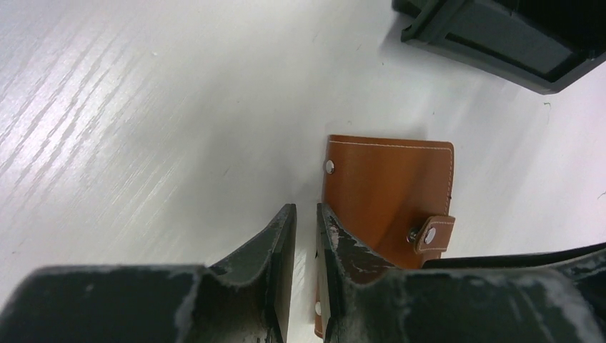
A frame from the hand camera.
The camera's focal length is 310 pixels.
[INFO] farther of the point at (61,63) and the point at (548,87): the point at (548,87)
[INFO] distance from the point at (61,63) to the point at (176,167): 53 millimeters
[INFO] camera-to-point at (361,115) distance: 163 millimeters
